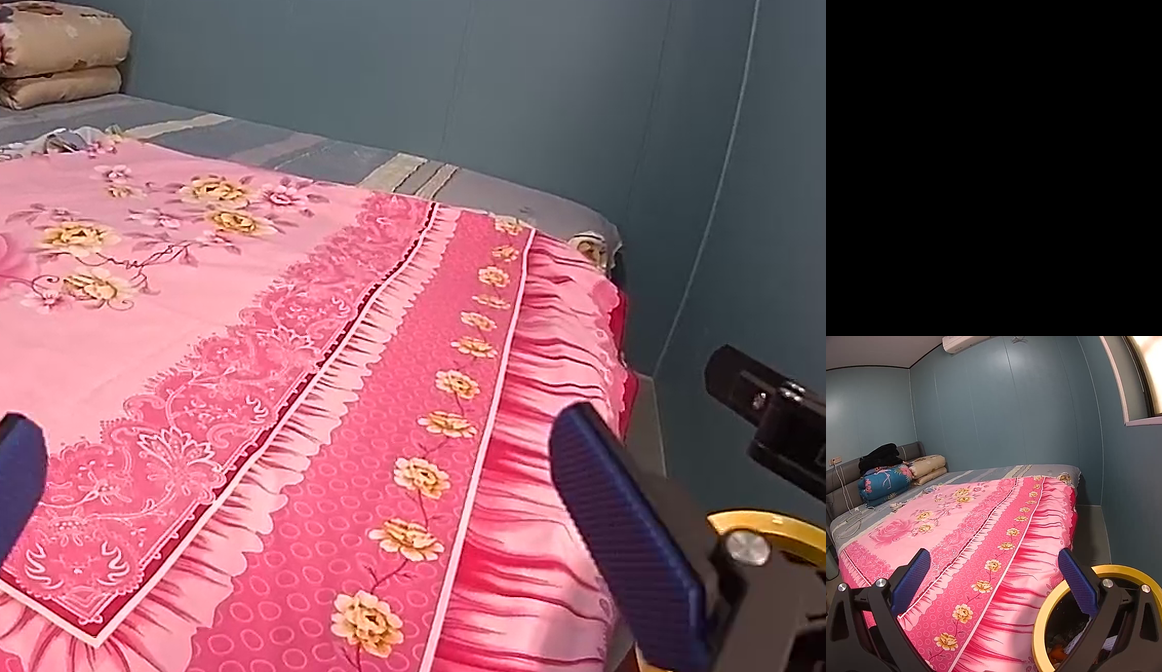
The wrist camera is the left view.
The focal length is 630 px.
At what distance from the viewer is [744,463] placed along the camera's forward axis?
1045mm

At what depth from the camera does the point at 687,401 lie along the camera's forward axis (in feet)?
5.056

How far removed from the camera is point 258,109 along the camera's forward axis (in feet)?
6.563

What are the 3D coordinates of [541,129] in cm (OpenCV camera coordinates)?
(39.9, -59.8, 179.7)

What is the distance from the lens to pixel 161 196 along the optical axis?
104.8cm

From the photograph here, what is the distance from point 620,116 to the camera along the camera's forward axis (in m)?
1.718

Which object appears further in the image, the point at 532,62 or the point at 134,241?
the point at 532,62

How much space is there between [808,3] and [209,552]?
1534mm

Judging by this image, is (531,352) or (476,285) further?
(476,285)

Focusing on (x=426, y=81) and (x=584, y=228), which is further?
(x=426, y=81)

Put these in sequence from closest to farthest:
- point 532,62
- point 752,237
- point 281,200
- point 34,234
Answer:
point 34,234 < point 281,200 < point 752,237 < point 532,62

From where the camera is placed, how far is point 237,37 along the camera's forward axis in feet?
6.285

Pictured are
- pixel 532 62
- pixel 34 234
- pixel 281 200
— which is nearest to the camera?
pixel 34 234

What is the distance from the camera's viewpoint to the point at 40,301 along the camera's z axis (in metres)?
0.649

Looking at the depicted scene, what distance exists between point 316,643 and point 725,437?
1.081 meters

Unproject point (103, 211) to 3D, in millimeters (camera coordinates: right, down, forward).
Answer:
(-502, -196, 924)

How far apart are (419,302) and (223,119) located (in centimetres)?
142.8

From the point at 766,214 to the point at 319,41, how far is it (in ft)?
4.714

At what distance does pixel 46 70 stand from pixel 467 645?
1956 mm

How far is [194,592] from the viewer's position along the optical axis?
368 mm

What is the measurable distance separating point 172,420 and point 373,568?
231 mm

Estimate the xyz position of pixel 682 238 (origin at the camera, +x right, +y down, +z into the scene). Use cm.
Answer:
(83.6, -26.4, 179.8)

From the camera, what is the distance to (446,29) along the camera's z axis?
175.0cm
